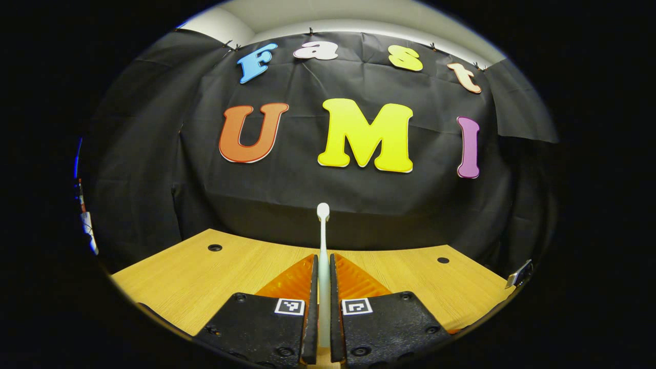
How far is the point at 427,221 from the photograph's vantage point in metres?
0.520

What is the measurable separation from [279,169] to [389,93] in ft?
1.789

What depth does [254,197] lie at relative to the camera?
0.523 m

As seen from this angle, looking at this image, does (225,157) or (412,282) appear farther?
(225,157)

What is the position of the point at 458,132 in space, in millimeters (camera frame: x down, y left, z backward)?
(-263, -538, -469)

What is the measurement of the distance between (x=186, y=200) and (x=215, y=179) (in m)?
0.224

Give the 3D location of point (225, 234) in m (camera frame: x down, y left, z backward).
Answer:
(0.203, 0.400, -0.534)

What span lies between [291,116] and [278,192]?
31.8 cm

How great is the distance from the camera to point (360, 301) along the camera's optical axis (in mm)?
62

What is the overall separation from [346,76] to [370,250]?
0.786 m

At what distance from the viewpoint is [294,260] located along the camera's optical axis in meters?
0.440

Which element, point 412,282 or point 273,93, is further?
point 273,93

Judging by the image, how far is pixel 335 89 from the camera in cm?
52.3

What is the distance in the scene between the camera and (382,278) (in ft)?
1.152

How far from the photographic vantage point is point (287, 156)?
0.534 metres

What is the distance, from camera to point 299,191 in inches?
20.63

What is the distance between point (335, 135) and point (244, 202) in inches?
16.17

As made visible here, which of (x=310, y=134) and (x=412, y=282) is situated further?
(x=310, y=134)

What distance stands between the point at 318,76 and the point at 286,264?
0.782 metres

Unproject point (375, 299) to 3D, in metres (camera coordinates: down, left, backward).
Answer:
(0.063, -0.024, -0.062)

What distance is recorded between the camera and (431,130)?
0.495 metres
